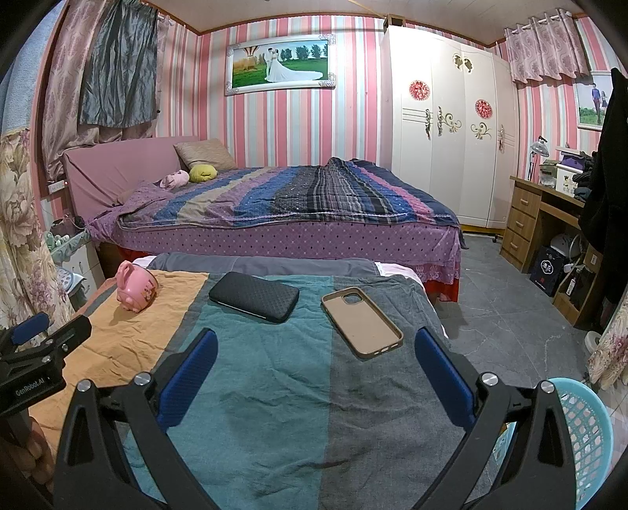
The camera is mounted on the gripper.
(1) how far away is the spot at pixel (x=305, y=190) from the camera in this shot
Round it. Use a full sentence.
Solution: In this image, the depth of the spot at pixel (x=305, y=190) is roughly 114 cm.
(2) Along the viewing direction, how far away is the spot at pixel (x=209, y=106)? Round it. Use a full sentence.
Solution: As far as I can tell, the spot at pixel (x=209, y=106) is 240 cm from the camera.
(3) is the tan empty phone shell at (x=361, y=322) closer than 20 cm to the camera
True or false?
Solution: false
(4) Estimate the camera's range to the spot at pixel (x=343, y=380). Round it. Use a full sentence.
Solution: The spot at pixel (x=343, y=380) sits 27 cm from the camera.
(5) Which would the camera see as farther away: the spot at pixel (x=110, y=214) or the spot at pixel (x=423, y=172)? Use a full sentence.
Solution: Of the spot at pixel (x=110, y=214) and the spot at pixel (x=423, y=172), the one with the larger depth is the spot at pixel (x=423, y=172).
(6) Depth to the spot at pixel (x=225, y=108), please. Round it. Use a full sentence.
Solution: Measured from the camera, the spot at pixel (x=225, y=108) is 242 cm away.
